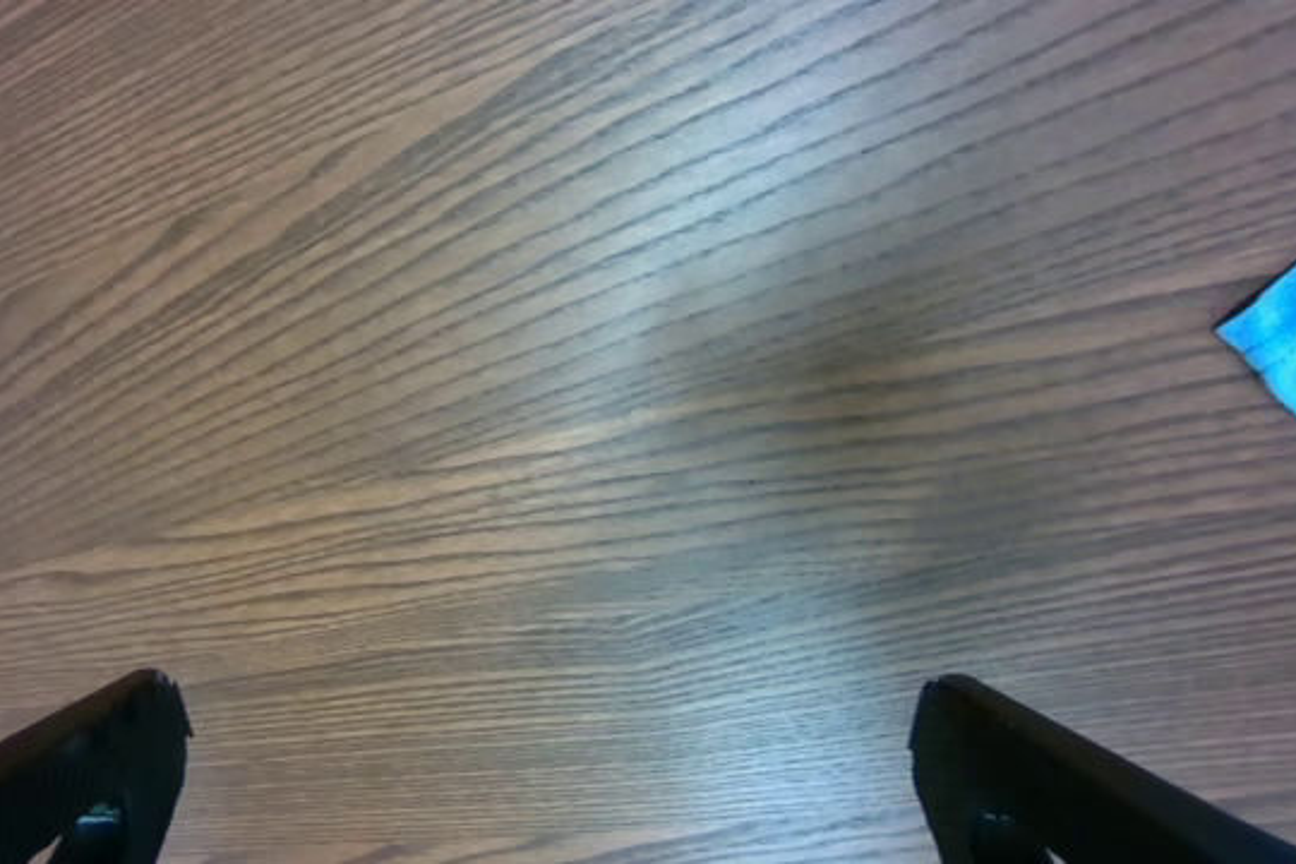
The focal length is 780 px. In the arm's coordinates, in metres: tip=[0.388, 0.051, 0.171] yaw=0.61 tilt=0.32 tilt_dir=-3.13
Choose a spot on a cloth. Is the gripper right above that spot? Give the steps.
Cloth: pixel (1270, 332)
Where the gripper would land: (693, 406)
Offset right in the picture ≈ 0.153 m
Offset up in the picture ≈ 0.032 m
Picture right, in the arm's axes = (cos(yaw), sin(yaw)) = (cos(0.61), sin(0.61)) = (0.820, 0.573)
Picture up, in the arm's axes = (-sin(yaw), cos(yaw)) = (-0.573, 0.820)
Move = offset right · picture right + offset up · picture up = 0.153 · (0.820, 0.573) + 0.032 · (-0.573, 0.820) = (0.107, 0.114) m
Goal = tip + move = (0.388, 0.051) + (0.107, 0.114) = (0.495, 0.165) m
Distance to move = √(0.107² + 0.114²) = 0.156 m
Lined up (within 0.02 m)? 0.156 ≥ 0.02, so no
